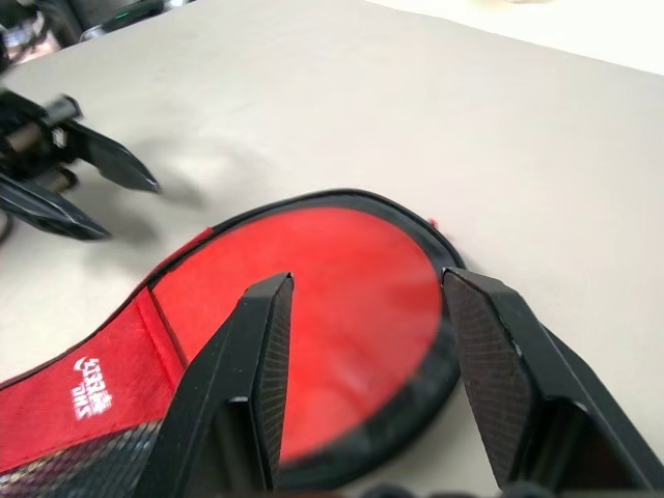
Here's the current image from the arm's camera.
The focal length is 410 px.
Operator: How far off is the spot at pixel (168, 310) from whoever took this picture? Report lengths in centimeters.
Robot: 23 cm
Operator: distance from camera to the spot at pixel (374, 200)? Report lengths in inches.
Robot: 10 in
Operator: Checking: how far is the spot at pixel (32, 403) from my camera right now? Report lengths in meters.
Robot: 0.21 m
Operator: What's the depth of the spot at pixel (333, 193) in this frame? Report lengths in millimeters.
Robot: 267 mm
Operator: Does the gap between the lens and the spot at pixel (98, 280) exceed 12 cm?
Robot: yep
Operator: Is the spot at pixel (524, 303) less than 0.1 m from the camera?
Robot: yep
